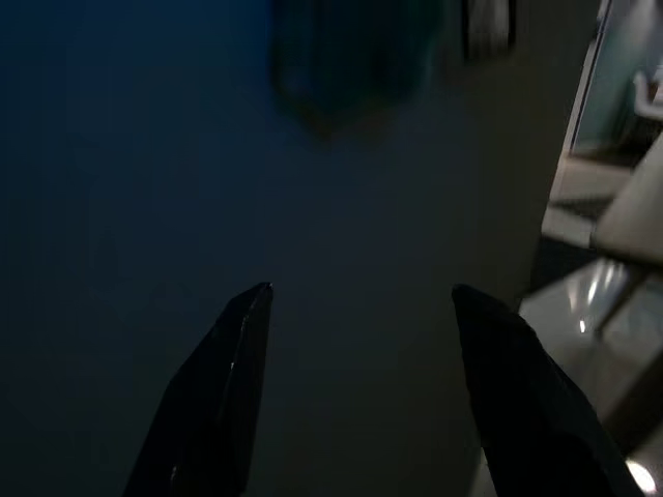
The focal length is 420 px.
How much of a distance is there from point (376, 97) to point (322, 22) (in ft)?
0.173

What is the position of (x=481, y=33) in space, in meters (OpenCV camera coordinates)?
(0.101, -0.149, 0.282)

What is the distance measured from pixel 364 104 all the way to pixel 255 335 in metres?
0.171

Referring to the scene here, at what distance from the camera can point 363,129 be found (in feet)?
0.810

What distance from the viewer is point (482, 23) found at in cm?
27.9

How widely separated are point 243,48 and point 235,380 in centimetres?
16.0

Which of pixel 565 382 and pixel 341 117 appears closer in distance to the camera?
pixel 565 382

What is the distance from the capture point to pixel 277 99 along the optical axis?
0.204 m

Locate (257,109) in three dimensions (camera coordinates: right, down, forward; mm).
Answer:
(-36, -69, 200)

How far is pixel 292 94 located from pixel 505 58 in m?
0.200

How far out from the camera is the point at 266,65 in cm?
19.4

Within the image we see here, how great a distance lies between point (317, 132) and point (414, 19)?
0.237 feet

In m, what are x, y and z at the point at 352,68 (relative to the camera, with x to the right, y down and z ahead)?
(0.010, -0.088, 0.199)

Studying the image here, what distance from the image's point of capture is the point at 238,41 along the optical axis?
0.599ft

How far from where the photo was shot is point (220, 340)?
8.1 cm

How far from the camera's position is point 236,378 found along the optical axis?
0.247ft

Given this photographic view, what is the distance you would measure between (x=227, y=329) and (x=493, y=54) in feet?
0.998

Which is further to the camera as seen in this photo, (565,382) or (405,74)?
(405,74)

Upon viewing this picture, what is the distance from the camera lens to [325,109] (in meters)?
0.212

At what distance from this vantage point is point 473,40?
0.919ft
